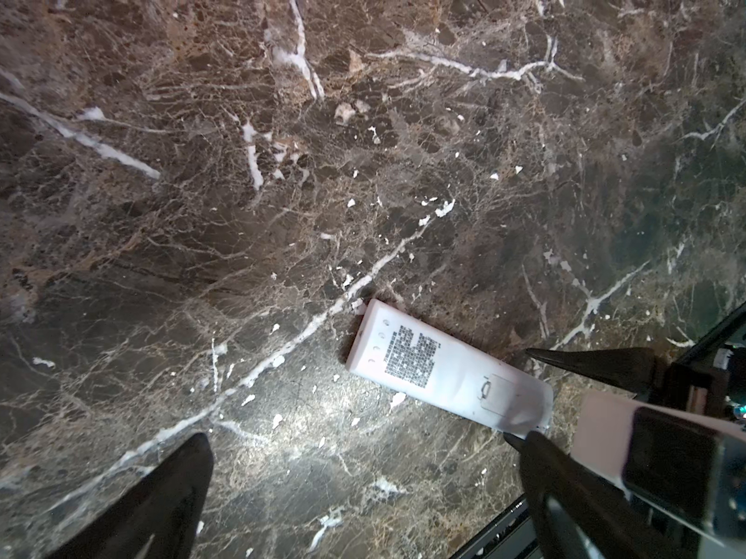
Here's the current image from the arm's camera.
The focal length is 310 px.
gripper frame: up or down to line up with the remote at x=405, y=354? Down
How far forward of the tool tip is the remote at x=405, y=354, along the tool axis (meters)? 0.108 metres
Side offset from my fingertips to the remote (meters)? Right: 0.031 metres
